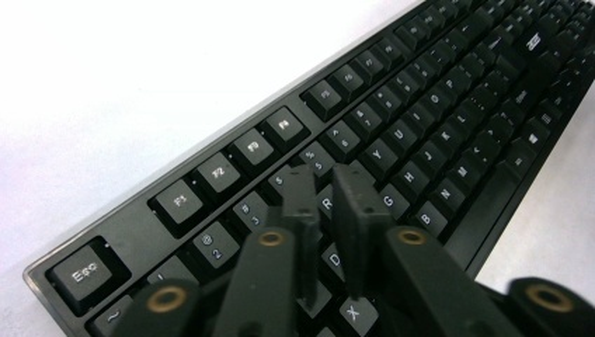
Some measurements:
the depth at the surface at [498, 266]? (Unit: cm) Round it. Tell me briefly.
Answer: Looks like 17 centimeters.
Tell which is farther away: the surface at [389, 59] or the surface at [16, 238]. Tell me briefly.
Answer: Probably the surface at [389, 59].
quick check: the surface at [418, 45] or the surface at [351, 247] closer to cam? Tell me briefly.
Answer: The surface at [351, 247] is closer.
